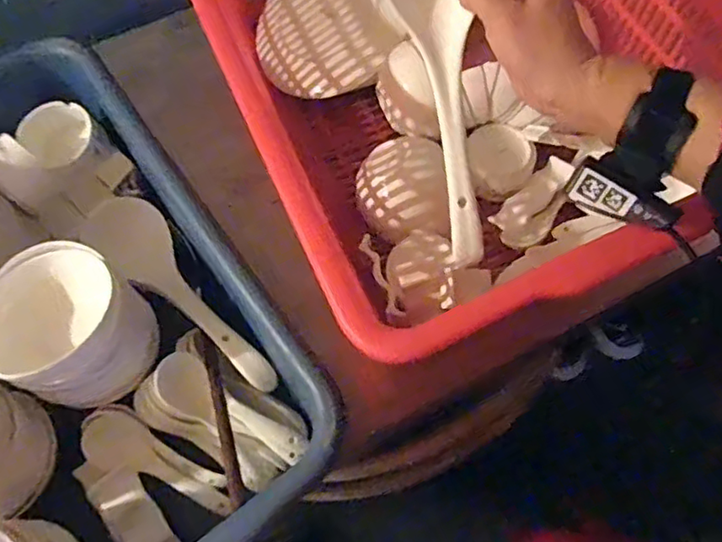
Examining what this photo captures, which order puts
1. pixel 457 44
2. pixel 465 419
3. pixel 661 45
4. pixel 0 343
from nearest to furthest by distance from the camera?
pixel 457 44
pixel 0 343
pixel 661 45
pixel 465 419

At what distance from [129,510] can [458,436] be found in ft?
1.084

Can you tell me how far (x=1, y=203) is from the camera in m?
0.571

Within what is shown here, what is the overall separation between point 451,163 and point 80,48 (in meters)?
0.400

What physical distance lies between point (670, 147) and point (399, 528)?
0.502 metres

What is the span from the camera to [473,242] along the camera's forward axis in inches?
16.92

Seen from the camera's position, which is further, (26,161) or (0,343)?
(26,161)

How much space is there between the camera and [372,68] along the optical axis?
652 millimetres

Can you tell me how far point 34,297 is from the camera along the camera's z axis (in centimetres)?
52.6

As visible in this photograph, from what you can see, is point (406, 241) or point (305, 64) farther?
point (305, 64)

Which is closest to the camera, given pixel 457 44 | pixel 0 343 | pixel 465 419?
pixel 457 44

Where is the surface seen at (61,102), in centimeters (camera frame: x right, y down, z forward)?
(-29.9, -17.1, 62.2)

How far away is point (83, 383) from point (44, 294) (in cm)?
8.3

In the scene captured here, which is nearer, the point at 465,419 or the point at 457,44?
the point at 457,44

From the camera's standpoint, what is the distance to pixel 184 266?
61.7 cm

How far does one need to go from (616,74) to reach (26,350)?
49.1 cm

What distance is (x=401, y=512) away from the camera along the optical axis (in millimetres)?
684

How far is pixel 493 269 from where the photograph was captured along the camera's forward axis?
0.622m

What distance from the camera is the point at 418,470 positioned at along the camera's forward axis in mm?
686

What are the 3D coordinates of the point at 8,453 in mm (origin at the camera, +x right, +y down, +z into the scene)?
(-278, 143, 516)

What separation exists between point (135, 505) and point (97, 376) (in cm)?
11.8

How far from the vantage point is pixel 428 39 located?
0.405m

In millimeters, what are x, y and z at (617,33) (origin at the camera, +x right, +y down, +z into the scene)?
(284, -261, 635)
